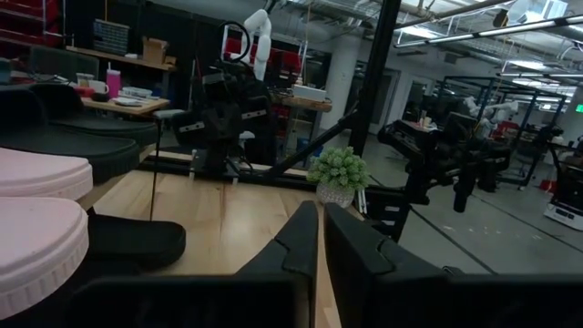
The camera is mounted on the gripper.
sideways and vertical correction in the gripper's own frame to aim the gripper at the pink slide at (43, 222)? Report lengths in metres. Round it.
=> left 0.14 and down 0.02
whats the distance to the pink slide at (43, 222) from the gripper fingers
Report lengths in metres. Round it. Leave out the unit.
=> 0.15
